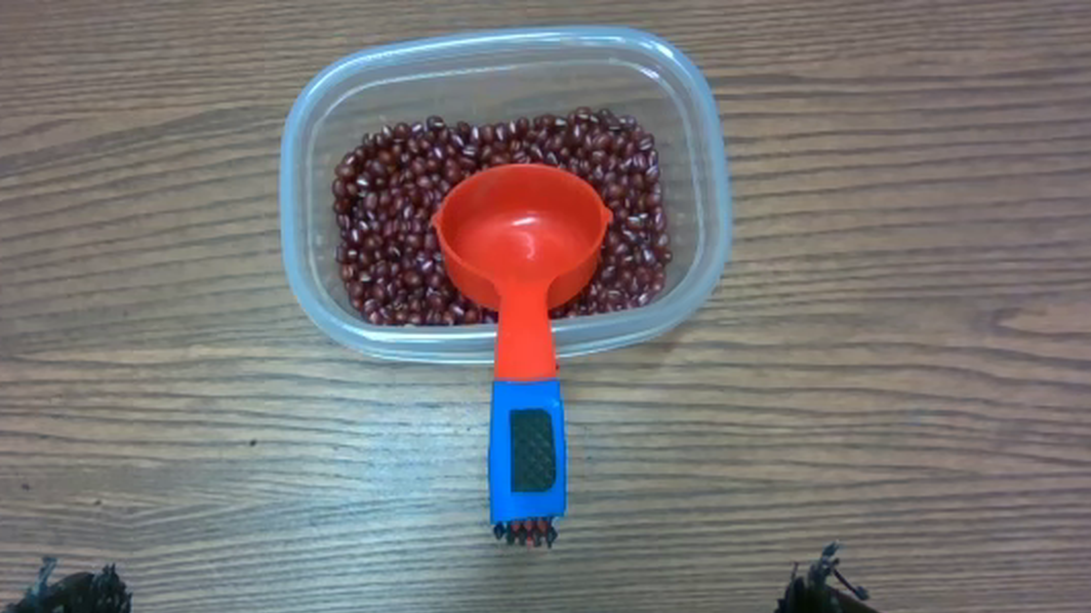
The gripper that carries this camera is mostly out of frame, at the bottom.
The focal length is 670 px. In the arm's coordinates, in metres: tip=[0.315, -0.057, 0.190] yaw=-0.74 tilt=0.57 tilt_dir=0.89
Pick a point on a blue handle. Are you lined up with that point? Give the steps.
Blue handle: at (528, 427)
Where the gripper would land: (473, 510)
Gap right in the picture ≈ 0.017 m
Gap up in the picture ≈ 0.032 m
Picture right, in the arm's axes = (cos(yaw), sin(yaw)) = (cos(-0.74), sin(-0.74)) = (0.738, -0.674)
Picture up, in the arm's axes = (-sin(yaw), cos(yaw)) = (0.674, 0.738)
Move = gap right * picture right + gap up * picture up = 0.017 * (0.738, -0.674) + 0.032 * (0.674, 0.738) = (0.034, 0.012) m
Goal = tip + move = (0.315, -0.057) + (0.034, 0.012) = (0.349, -0.045) m
Distance to move = sqrt(0.034^2 + 0.012^2) = 0.036 m
Lined up (within 0.02 m)? 0.036 >= 0.02, so no
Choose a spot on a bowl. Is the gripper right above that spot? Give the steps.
Bowl: at (482, 78)
Where the gripper would land: (473, 510)
Gap right in the picture ≈ 0.003 m
Gap up in the picture ≈ 0.167 m
Picture right, in the arm's axes = (cos(yaw), sin(yaw)) = (cos(-0.74), sin(-0.74)) = (0.738, -0.674)
Picture up, in the arm's axes = (-sin(yaw), cos(yaw)) = (0.674, 0.738)
Move = gap right * picture right + gap up * picture up = 0.003 * (0.738, -0.674) + 0.167 * (0.674, 0.738) = (0.115, 0.121) m
Goal = tip + move = (0.315, -0.057) + (0.115, 0.121) = (0.430, 0.064) m
Distance to move = sqrt(0.115^2 + 0.121^2) = 0.167 m
Lined up (within 0.02 m)? 0.167 >= 0.02, so no
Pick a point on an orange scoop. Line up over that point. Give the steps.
Orange scoop: at (523, 218)
Where the gripper would land: (473, 510)
Gap right in the picture ≈ 0.020 m
Gap up in the picture ≈ 0.123 m
Picture right, in the arm's axes = (cos(yaw), sin(yaw)) = (cos(-0.74), sin(-0.74)) = (0.738, -0.674)
Picture up, in the arm's axes = (-sin(yaw), cos(yaw)) = (0.674, 0.738)
Move = gap right * picture right + gap up * picture up = 0.020 * (0.738, -0.674) + 0.123 * (0.674, 0.738) = (0.098, 0.077) m
Goal = tip + move = (0.315, -0.057) + (0.098, 0.077) = (0.413, 0.020) m
Distance to move = sqrt(0.098^2 + 0.077^2) = 0.125 m
Lined up before the move (within 0.02 m)? 0.125 >= 0.02, so no
